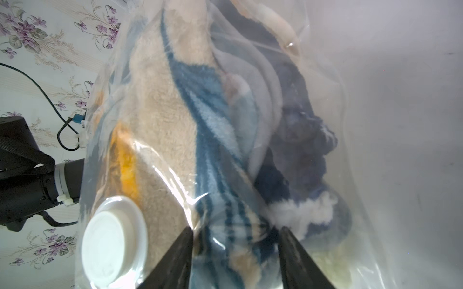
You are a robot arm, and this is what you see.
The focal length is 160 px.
In the photo, the cap at (x=112, y=237) is found to the left of the gripper.
